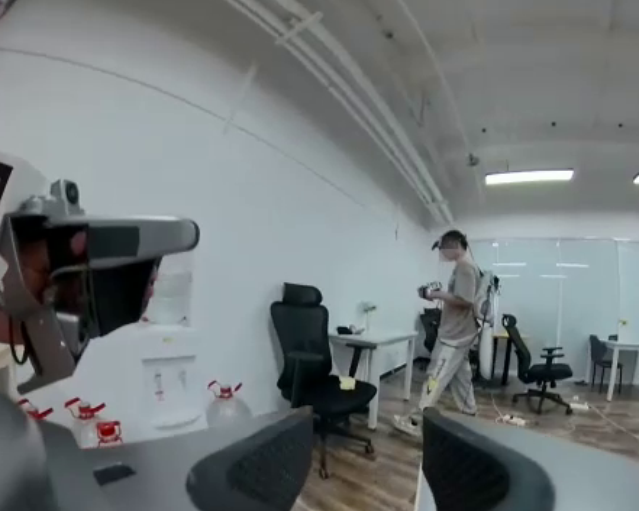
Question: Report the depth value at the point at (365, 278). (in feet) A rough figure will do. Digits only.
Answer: 8

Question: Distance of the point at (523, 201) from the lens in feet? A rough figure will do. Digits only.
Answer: 9

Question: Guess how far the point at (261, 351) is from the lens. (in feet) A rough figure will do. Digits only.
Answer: 5

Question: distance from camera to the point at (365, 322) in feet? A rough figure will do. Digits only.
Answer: 7

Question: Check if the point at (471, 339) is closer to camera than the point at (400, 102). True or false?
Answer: True.

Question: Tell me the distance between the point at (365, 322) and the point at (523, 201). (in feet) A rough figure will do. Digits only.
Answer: 12

